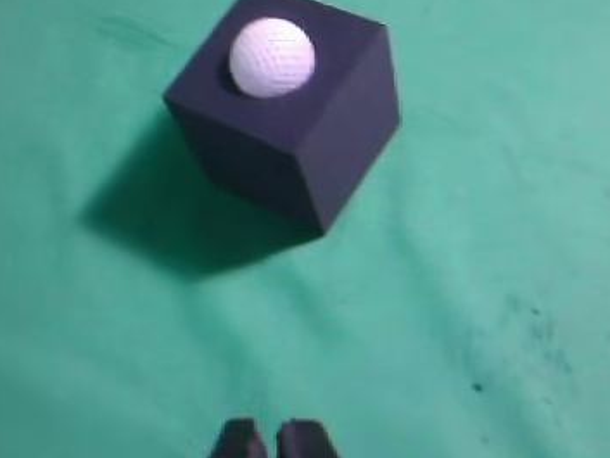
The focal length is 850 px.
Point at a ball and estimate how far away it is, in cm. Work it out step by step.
Location: (272, 57)
Opposite edges: (228, 57), (315, 57)
Span in pixels = 315 - 228 = 87 px
True span ≈ 4.0 cm
Distance = focal length · true span / span in pixels = 850 · 4.0 / 87 = 39.1 cm
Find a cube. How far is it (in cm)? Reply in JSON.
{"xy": [285, 128], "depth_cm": 38.5}
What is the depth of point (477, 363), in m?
0.401
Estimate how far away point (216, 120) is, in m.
0.397
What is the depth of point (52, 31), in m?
0.574
